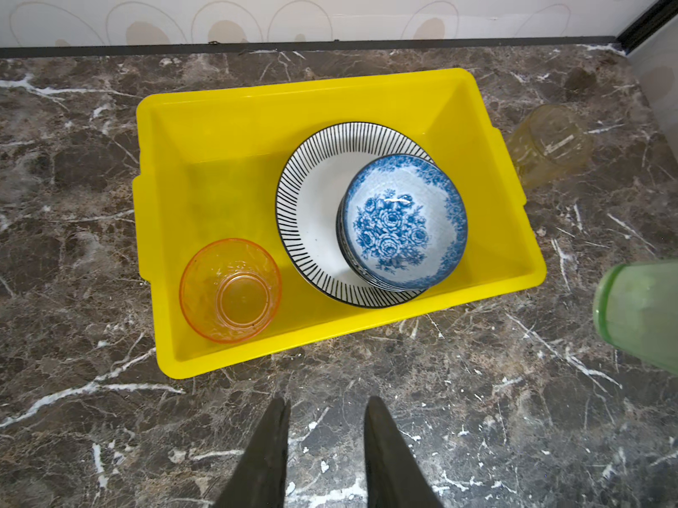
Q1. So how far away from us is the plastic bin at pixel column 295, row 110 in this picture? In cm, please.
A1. 31.4

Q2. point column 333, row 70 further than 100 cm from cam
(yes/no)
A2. No

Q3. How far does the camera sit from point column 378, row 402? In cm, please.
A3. 8.9

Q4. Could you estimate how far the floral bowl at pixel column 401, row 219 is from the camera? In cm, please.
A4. 30.2

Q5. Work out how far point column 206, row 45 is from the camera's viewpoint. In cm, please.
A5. 41.6

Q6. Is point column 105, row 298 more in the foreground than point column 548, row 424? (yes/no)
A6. Yes

